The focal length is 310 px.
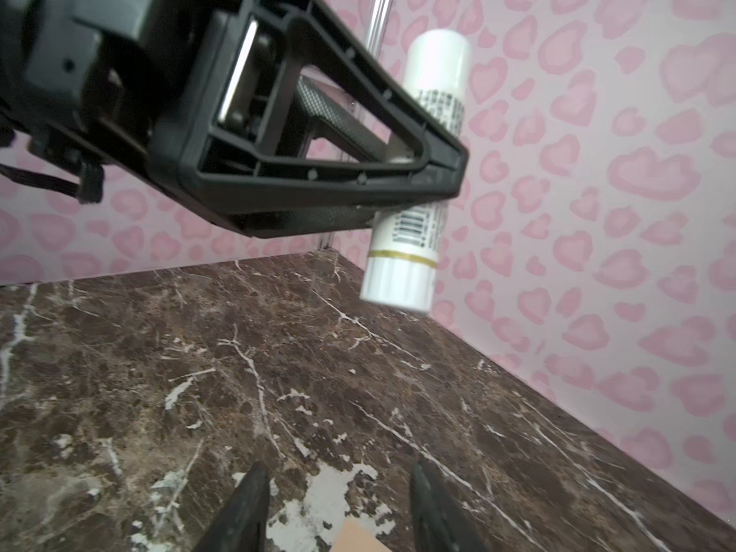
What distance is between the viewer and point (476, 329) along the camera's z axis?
69.0 cm

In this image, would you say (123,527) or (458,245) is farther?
(458,245)

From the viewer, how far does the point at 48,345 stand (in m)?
0.342

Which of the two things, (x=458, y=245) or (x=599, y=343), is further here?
(x=458, y=245)

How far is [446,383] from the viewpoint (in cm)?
53.0

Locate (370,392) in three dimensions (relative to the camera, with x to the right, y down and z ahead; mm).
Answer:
(1, 160, 455)

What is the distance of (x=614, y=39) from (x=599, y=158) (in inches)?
6.55

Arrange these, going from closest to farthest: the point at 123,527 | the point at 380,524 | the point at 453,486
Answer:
the point at 123,527, the point at 380,524, the point at 453,486

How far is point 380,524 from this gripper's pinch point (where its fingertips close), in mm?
280

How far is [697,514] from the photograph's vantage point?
46.3 centimetres

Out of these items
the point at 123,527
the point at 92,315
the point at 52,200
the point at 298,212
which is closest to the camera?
the point at 298,212

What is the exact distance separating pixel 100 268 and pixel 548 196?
837mm

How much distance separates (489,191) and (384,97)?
60.9cm

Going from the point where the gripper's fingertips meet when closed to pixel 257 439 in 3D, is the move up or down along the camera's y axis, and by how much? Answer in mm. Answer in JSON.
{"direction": "down", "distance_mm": 121}

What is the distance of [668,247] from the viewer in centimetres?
50.4

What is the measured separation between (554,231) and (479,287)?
166 millimetres

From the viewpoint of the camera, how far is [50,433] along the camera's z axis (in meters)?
0.268

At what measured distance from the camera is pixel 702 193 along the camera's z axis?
0.479 metres

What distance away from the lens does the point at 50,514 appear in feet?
0.732

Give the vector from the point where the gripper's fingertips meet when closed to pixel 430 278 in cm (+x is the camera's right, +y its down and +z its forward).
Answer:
(3.0, -5.0, 1.2)

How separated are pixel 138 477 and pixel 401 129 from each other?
1.157 feet

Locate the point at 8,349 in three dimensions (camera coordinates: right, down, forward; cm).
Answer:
(-41.9, 8.0, 32.1)

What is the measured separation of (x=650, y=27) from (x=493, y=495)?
64.8 cm

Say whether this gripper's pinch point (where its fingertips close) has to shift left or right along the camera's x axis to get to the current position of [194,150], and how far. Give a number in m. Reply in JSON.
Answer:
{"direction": "left", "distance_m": 0.034}

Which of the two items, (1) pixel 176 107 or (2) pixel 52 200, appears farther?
(2) pixel 52 200

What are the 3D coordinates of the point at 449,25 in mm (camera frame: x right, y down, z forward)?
(165, -488, 665)

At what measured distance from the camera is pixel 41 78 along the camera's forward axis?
5.8 centimetres
